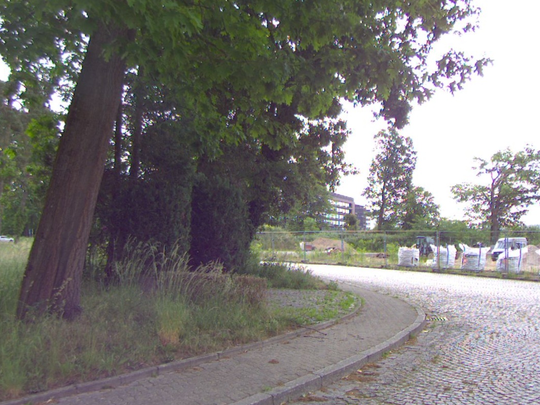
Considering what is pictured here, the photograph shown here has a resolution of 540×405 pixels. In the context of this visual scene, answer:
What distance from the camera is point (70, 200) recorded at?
651 centimetres

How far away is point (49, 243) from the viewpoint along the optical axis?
6.44m

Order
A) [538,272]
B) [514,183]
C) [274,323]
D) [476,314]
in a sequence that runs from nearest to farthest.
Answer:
[274,323] → [476,314] → [538,272] → [514,183]

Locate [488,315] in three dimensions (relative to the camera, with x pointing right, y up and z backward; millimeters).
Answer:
(4444, -2216, -10372)

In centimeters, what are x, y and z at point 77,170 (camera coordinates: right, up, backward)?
(-250, 39, -652)

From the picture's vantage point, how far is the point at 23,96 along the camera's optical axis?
750cm

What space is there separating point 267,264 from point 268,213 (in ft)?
17.7

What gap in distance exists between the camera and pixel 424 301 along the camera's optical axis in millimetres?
12879

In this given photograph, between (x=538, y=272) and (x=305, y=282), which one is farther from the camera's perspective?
(x=538, y=272)

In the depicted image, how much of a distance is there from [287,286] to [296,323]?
19.0 ft

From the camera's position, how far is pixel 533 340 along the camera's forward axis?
773 cm

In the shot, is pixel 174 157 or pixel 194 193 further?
pixel 194 193

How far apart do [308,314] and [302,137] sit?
14074 millimetres

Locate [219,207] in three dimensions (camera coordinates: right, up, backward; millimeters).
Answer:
(-1446, -149, -14359)

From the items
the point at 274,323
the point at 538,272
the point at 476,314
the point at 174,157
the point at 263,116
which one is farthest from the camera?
the point at 538,272

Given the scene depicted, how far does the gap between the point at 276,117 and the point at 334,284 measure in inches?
376

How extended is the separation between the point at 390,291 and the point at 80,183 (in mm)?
9729

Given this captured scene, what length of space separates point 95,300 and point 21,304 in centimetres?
126

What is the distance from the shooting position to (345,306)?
10202 mm

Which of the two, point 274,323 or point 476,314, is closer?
point 274,323

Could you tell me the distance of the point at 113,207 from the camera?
10798 millimetres

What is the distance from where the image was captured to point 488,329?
28.3ft

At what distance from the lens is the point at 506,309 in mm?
11430
